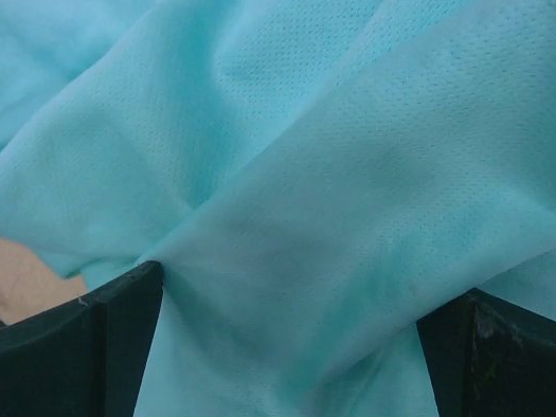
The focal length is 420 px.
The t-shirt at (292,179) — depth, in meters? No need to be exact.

approximately 0.11 meters

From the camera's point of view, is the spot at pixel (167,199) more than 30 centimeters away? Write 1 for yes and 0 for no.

0

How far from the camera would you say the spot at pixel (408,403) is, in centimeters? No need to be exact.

approximately 14 centimeters

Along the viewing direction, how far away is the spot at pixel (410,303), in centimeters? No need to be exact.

approximately 11 centimeters

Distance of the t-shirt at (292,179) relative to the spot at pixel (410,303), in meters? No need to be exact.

approximately 0.04 meters

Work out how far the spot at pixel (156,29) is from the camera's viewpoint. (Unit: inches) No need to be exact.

approximately 5 inches

